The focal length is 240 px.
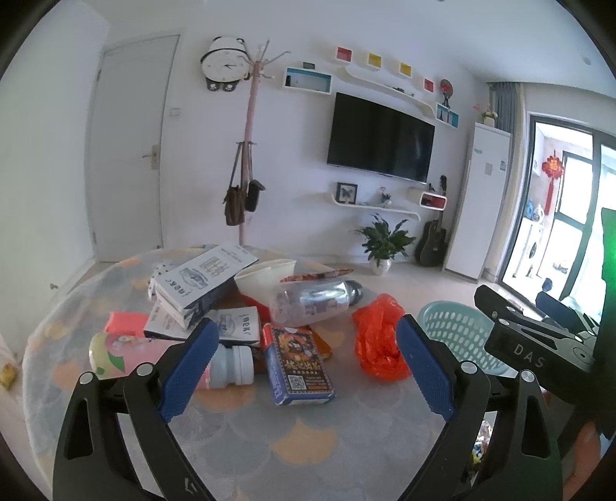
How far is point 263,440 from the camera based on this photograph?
6.09 inches

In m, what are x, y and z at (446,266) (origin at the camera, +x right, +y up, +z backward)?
(1.519, -0.122, -2.267)

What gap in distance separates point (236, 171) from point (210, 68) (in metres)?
0.868

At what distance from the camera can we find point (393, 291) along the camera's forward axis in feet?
5.951

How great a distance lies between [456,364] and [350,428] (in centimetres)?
16.5

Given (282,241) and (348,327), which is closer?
(348,327)

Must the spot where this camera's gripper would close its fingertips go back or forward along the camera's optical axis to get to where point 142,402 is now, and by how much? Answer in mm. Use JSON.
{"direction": "back", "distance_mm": 84}

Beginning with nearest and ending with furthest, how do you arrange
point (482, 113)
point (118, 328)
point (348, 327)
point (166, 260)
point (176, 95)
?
point (118, 328) < point (348, 327) < point (166, 260) < point (176, 95) < point (482, 113)

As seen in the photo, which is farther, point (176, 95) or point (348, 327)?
point (176, 95)

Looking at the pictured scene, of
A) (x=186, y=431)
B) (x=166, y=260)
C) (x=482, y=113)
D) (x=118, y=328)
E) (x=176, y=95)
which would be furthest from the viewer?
(x=482, y=113)

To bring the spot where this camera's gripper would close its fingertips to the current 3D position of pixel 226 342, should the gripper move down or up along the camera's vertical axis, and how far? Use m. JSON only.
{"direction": "down", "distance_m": 0.052}

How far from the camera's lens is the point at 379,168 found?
1850 mm

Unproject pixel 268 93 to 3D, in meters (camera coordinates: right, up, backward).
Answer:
(-0.289, 1.189, -1.428)

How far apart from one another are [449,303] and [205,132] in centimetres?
178.2

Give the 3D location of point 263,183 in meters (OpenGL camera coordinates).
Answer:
(-0.333, 0.544, -1.719)

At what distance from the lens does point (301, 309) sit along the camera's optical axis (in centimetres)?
25.7

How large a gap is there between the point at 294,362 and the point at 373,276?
1.882 metres

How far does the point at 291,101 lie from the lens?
149.4 centimetres

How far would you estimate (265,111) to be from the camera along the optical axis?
1.487 metres

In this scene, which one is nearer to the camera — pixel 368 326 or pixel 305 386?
pixel 305 386

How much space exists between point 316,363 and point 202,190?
1737 mm

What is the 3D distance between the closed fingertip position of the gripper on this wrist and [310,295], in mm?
141

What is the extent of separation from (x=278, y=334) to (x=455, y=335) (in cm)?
53.8

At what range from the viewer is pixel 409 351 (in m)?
0.088

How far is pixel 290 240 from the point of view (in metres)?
1.971

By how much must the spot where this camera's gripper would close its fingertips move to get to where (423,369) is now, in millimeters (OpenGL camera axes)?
(44, -9, 55)

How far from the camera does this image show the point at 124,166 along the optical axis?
136.5cm
